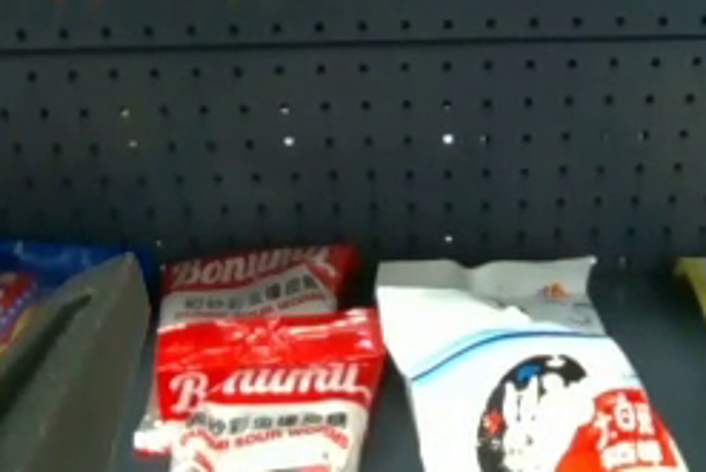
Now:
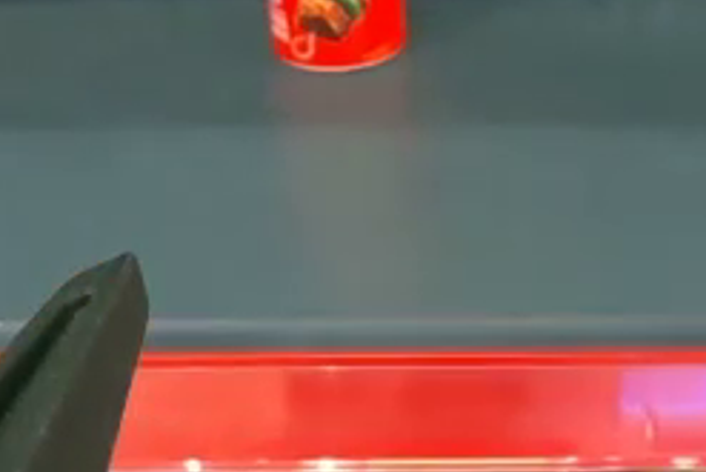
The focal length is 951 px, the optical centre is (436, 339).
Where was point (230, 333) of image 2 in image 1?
out of view
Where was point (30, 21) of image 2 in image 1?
out of view
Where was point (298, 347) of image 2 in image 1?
out of view
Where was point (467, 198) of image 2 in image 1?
out of view
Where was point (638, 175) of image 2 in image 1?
out of view
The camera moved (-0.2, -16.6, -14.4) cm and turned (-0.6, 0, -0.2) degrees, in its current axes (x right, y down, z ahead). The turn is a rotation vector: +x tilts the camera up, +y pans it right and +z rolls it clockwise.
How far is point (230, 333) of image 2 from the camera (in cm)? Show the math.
Same point in image 1: out of view, so can't triangulate
Depth by eye ≈ 30.5 cm
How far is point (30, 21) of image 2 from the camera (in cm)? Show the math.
Same point in image 1: out of view, so can't triangulate
Depth by eye ≈ 51.8 cm
